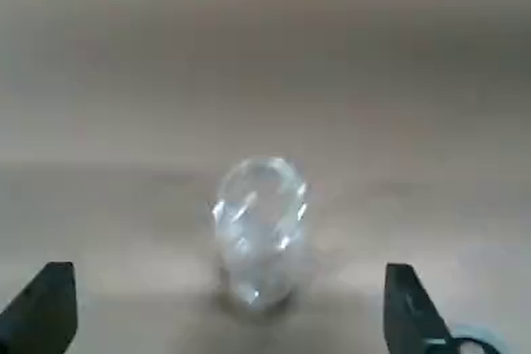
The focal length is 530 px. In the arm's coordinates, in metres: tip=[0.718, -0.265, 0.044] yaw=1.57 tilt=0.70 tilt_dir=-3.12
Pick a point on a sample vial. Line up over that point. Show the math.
Sample vial: pixel (260, 232)
Going straight down, the gripper lands at: (243, 302)
Gap right in the picture: about 0.006 m
Gap up in the picture: about 0.026 m
Picture right, in the arm's axes = (cos(yaw), sin(yaw)) = (cos(1.57), sin(1.57)) = (0.001, 1.000)
Picture up, in the arm's axes = (-sin(yaw), cos(yaw)) = (-1.000, 0.001)
Move = gap right * picture right + gap up * picture up = 0.006 * (0.001, 1.000) + 0.026 * (-1.000, 0.001) = (-0.026, 0.006) m
Goal = tip + move = (0.718, -0.265) + (-0.026, 0.006) = (0.692, -0.259) m
Length of the move = sqrt((-0.026)^2 + 0.006^2) = 0.027 m
Already lined up (within 0.02 m)? 0.027 >= 0.02, so no
